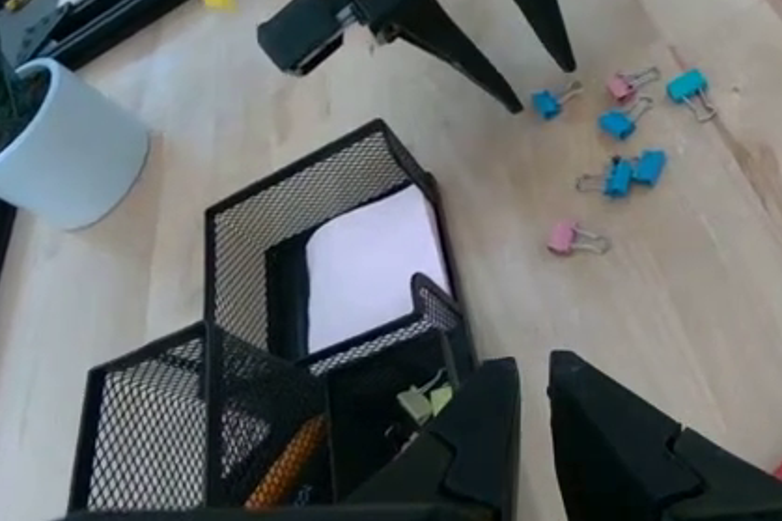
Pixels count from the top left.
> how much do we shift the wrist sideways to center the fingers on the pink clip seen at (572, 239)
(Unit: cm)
3.3 cm right
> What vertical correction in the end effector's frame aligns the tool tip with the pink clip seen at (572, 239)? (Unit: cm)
2.5 cm down
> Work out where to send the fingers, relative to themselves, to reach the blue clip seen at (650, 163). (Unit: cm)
6.7 cm right / 0.7 cm up / 16.6 cm forward
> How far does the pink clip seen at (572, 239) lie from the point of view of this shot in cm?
around 26.6 cm
